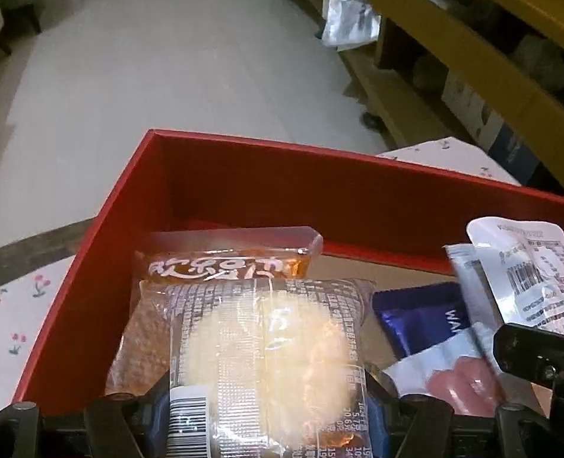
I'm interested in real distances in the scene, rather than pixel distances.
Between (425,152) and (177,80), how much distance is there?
30.19 inches

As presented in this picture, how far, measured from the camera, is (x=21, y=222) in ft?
2.189

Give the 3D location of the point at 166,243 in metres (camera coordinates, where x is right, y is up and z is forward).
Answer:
(-0.055, -0.006, 0.207)

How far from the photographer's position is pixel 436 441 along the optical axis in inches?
3.08

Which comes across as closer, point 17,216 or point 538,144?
point 538,144

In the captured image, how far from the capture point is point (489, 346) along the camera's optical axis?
180 mm

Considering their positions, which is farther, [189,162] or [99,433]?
[189,162]

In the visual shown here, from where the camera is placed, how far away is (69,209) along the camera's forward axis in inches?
27.07

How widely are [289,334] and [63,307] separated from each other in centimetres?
9.2

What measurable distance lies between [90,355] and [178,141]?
116 mm

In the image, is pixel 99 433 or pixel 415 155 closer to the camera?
pixel 99 433

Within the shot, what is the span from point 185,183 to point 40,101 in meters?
0.906

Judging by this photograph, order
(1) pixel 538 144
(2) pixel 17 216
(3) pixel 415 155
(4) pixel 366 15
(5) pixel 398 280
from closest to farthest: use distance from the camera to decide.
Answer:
1. (5) pixel 398 280
2. (3) pixel 415 155
3. (1) pixel 538 144
4. (2) pixel 17 216
5. (4) pixel 366 15

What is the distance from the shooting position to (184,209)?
26.3 cm

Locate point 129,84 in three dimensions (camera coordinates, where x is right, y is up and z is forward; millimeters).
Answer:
(-351, 343, 955)

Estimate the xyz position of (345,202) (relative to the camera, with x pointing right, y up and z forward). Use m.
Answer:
(0.034, 0.014, 0.238)

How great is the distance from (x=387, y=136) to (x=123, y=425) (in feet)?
2.582

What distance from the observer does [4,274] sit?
0.277m

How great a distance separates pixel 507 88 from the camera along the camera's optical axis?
1.294 feet

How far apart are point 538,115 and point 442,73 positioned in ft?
1.104

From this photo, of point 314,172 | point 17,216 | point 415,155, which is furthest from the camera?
point 17,216

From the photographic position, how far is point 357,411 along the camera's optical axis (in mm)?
116

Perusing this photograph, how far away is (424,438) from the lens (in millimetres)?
80
